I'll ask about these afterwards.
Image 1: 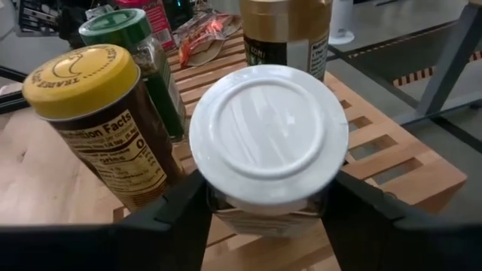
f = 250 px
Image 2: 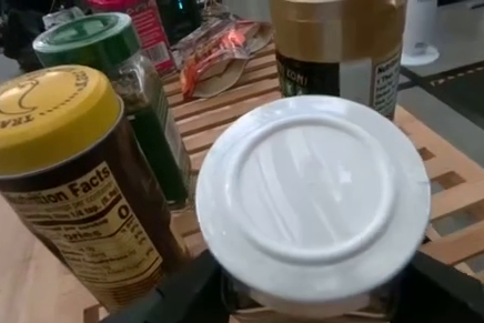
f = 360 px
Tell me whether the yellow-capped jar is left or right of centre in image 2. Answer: left
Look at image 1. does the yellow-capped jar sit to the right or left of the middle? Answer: left
